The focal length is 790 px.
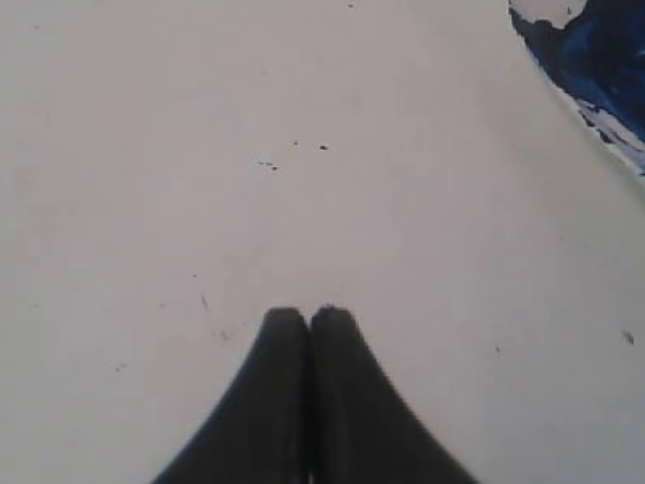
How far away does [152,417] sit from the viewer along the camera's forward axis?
10.15 inches

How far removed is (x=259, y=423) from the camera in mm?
86

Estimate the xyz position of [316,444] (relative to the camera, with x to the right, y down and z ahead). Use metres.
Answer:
(-0.001, 0.023, 0.095)

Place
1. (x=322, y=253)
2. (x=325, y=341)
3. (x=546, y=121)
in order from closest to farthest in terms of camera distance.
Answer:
(x=325, y=341)
(x=322, y=253)
(x=546, y=121)

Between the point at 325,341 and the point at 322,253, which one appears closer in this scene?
the point at 325,341

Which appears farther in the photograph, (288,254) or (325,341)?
(288,254)

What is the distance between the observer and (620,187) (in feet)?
0.979

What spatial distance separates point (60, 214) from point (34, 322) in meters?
0.051

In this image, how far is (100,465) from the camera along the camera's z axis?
0.250 metres

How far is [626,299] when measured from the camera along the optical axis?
0.268m

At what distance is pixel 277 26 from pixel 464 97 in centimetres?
10.4

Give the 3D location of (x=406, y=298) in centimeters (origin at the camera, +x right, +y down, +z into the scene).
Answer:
(2.9, 1.9, 27.6)

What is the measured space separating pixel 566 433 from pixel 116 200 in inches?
7.36

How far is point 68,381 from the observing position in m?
0.269

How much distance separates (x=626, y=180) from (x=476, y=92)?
0.240 feet

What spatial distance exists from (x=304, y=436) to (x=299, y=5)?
1.093 ft

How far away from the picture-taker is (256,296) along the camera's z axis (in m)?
0.283

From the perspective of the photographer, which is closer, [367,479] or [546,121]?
[367,479]

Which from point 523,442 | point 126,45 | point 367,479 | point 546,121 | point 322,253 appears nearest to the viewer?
point 367,479

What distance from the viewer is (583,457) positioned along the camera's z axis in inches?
9.36

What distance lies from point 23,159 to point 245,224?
110 mm

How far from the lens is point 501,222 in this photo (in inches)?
11.54

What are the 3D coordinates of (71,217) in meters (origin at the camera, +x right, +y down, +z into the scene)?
(-0.100, -0.010, 0.315)
